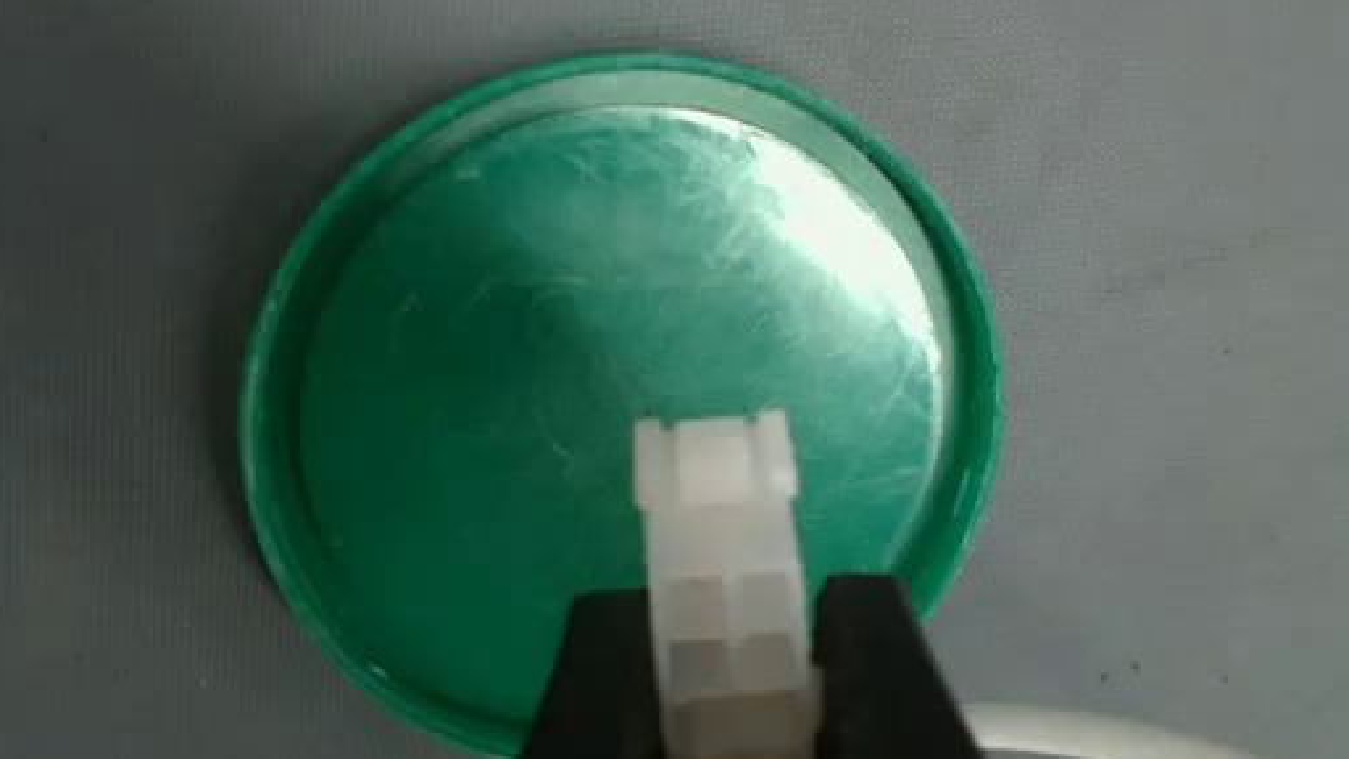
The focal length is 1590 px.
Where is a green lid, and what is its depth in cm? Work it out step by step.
Pixel: (604, 346)
Edges: (248, 506), (968, 258)
Size in the image = sqrt((968 - 248)**2 + (506 - 258)**2) = 762 px
Actual size ~ 8.4 cm
Depth = focal length * actual size / size in the image = 1590 * 8.4 / 762 = 17.5 cm
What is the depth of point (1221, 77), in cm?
18.1
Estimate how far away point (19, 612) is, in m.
0.185
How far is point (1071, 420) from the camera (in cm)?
19.0
